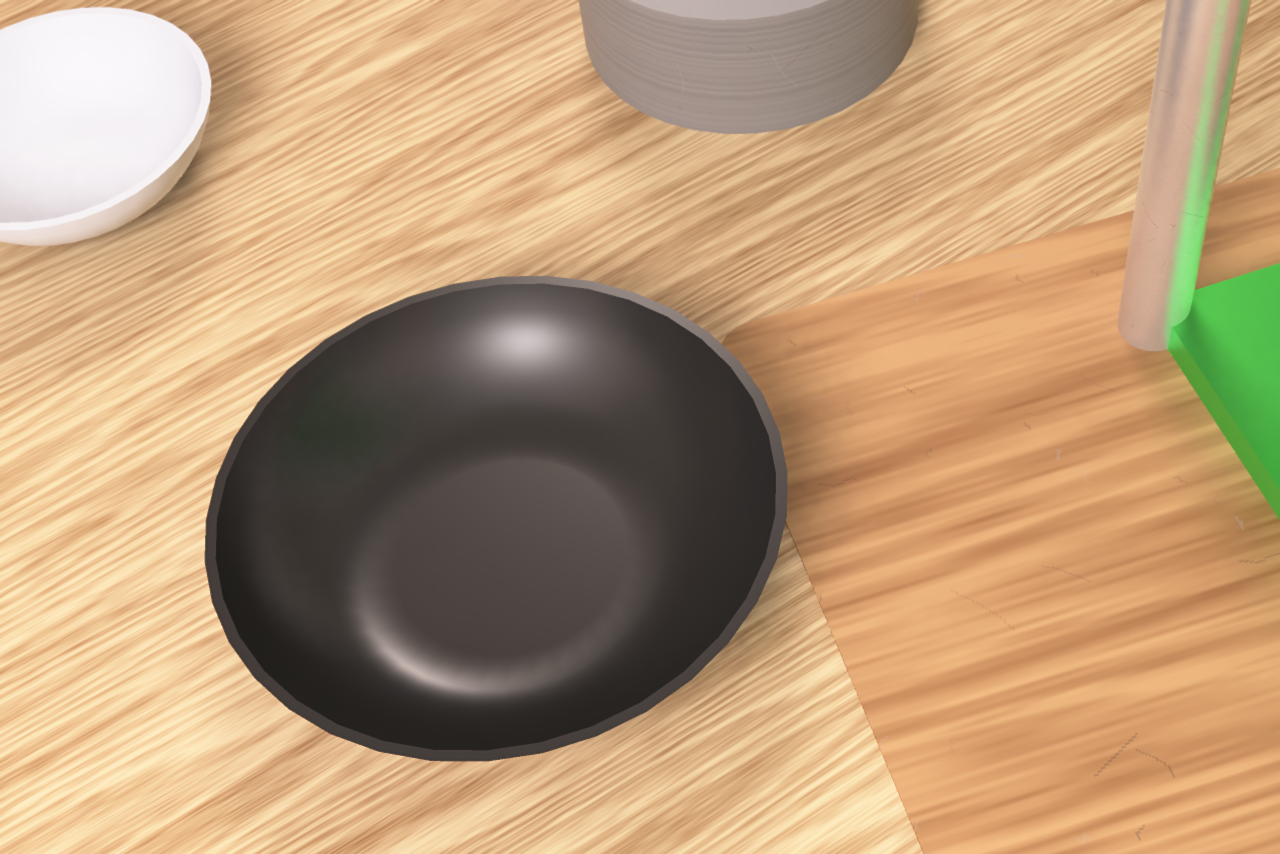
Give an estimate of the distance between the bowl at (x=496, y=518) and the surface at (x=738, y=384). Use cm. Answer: Straight line: 7.7 cm.
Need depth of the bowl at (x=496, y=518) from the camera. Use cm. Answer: The depth is 53.0 cm.
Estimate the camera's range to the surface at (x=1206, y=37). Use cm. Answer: Approximately 45.2 cm.
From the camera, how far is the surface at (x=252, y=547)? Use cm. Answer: Somewhere near 51.1 cm.
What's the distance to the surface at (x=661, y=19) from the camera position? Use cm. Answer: The depth is 58.7 cm.
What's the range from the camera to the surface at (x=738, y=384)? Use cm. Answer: Approximately 51.6 cm.
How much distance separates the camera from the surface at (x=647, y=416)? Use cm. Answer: Depth: 53.8 cm.
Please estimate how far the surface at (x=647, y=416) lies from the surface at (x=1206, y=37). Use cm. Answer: ~18.1 cm
